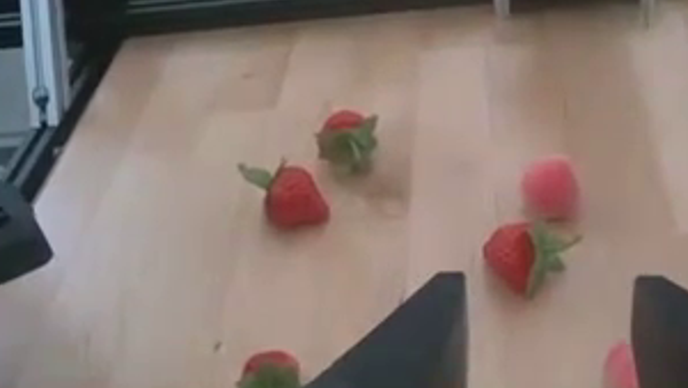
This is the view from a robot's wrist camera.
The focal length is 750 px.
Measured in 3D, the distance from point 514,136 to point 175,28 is 0.302 m.
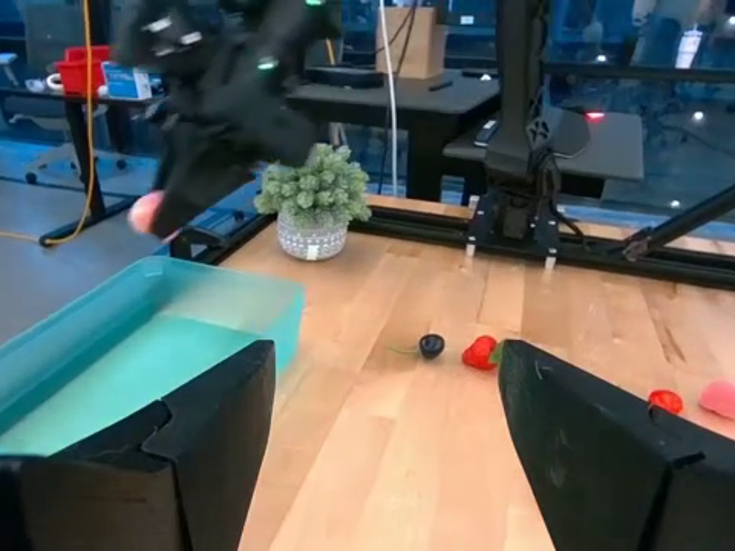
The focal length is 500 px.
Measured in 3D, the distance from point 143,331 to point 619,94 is 3.491 m.
